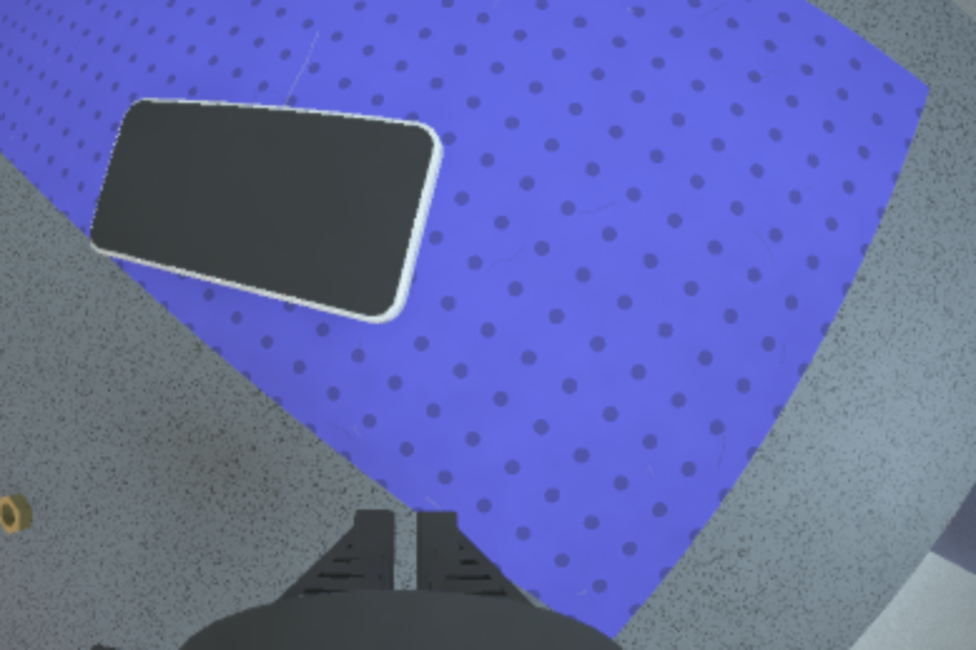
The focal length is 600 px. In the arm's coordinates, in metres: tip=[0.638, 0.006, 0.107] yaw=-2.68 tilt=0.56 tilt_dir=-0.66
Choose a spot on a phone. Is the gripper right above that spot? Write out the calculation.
Phone: at (272, 202)
Spot straight below the gripper: (468, 466)
Gap right in the image ≈ -0.074 m
Gap up in the image ≈ 0.097 m
Image right, in the arm's axes = (cos(yaw), sin(yaw)) = (cos(-2.68), sin(-2.68)) = (-0.895, -0.445)
Image up, in the arm's axes = (-sin(yaw), cos(yaw)) = (0.445, -0.895)
Move = gap right × image right + gap up × image up = -0.074 × (-0.895, -0.445) + 0.097 × (0.445, -0.895) = (0.109, -0.054) m
New position = tip + move = (0.638, 0.006) + (0.109, -0.054) = (0.747, -0.048) m
Length of the move = √(0.109² + (-0.054)²) = 0.122 m
Lined up (within 0.02 m)? 0.122 ≥ 0.02, so no
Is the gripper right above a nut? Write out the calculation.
Nut: at (8, 515)
Spot straight below the gripper: (468, 466)
Gap right in the image ≈ -0.242 m
Gap up in the image ≈ -0.053 m
Image right, in the arm's axes = (cos(yaw), sin(yaw)) = (cos(-2.68), sin(-2.68)) = (-0.895, -0.445)
Image up, in the arm's axes = (-sin(yaw), cos(yaw)) = (0.445, -0.895)
Move = gap right × image right + gap up × image up = -0.242 × (-0.895, -0.445) + (-0.053) × (0.445, -0.895) = (0.193, 0.155) m
New position = tip + move = (0.638, 0.006) + (0.193, 0.155) = (0.831, 0.161) m
Length of the move = √(0.193² + 0.155²) = 0.248 m
Lined up (within 0.02 m)? 0.248 ≥ 0.02, so no
